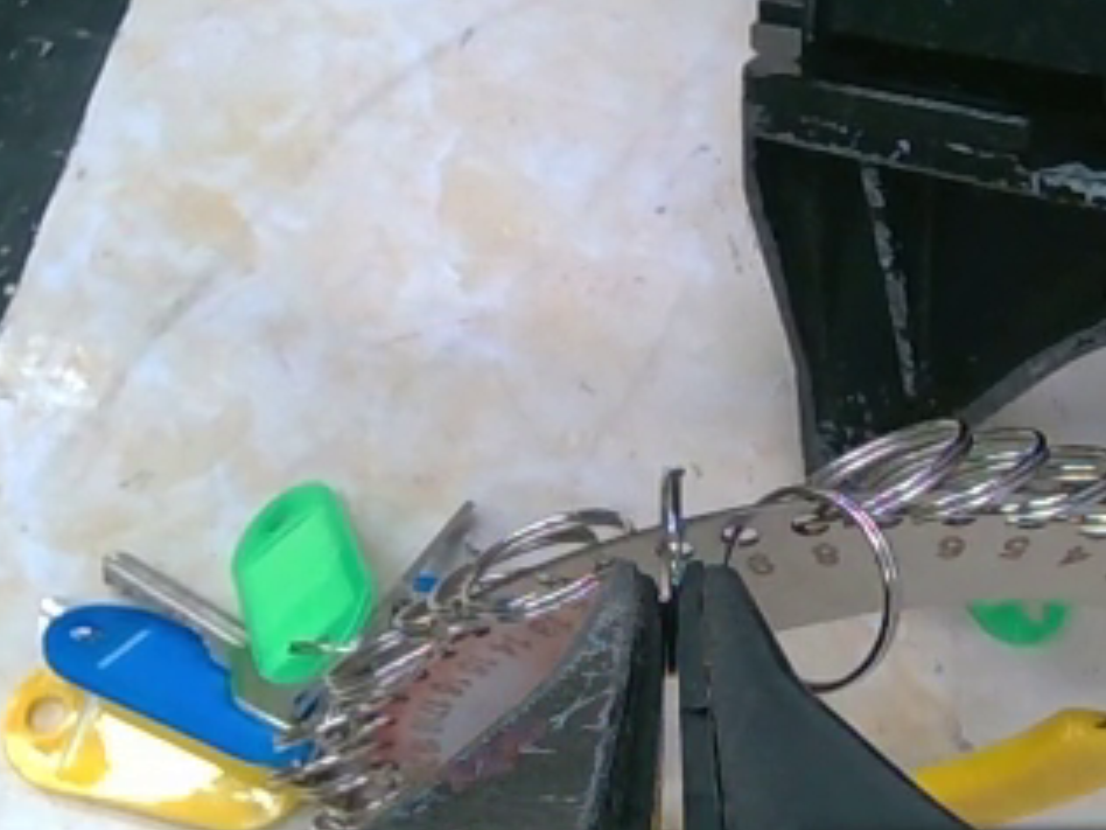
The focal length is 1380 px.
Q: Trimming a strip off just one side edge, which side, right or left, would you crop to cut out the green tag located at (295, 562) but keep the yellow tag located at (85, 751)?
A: right
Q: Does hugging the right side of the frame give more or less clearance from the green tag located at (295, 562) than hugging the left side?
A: more
